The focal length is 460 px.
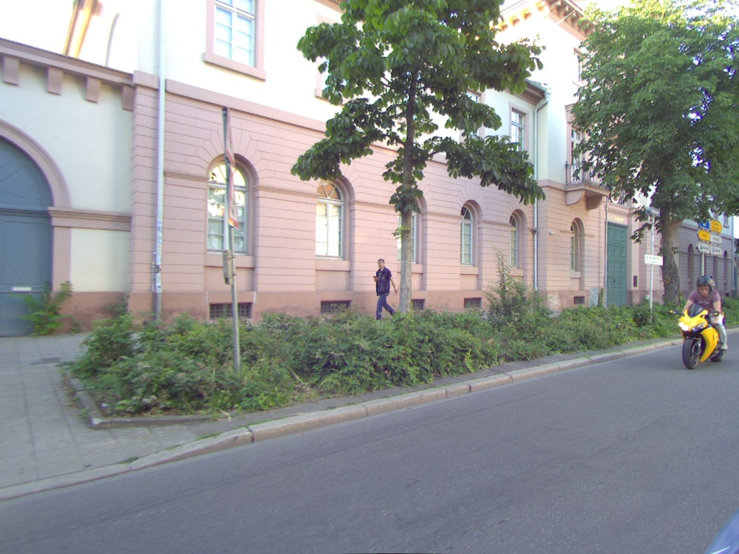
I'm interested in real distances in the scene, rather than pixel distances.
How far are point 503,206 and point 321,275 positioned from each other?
28.7ft

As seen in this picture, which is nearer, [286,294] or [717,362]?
[717,362]

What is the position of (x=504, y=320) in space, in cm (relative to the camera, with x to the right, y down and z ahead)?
(339, 104, 1134)

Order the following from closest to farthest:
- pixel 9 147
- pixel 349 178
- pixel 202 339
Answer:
pixel 202 339, pixel 9 147, pixel 349 178

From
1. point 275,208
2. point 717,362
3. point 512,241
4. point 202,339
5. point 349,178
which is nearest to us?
point 202,339

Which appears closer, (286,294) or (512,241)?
(286,294)

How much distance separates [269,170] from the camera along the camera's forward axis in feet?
39.8

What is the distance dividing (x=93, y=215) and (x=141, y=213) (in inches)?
35.7

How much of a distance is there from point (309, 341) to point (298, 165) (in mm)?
2739

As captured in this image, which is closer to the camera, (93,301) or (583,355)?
(583,355)

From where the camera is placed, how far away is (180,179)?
35.4ft

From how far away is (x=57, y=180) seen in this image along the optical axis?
9753mm

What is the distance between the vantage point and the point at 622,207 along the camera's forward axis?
25.1m

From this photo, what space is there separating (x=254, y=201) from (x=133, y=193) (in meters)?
2.82

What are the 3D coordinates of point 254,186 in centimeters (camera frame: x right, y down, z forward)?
(-296, -226, 1208)

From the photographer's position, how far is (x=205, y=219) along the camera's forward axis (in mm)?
11388

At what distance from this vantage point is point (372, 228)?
14.3 metres

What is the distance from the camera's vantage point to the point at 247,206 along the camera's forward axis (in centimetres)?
1224

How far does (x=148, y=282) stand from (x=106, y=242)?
46.7 inches

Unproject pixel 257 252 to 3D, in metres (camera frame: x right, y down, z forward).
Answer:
(-2.88, -0.61, 12.04)

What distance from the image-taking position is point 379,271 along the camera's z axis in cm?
1335

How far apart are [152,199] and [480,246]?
38.4ft

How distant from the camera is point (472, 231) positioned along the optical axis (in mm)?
17781
